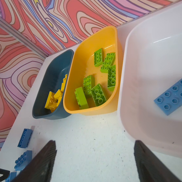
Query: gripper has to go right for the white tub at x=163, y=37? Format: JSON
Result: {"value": true}
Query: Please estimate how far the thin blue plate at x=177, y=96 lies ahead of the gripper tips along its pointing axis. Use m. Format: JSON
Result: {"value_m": 0.100}
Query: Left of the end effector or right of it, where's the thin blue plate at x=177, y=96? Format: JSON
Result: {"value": "right"}
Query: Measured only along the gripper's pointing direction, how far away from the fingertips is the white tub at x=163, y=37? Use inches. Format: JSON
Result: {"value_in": 8.5}
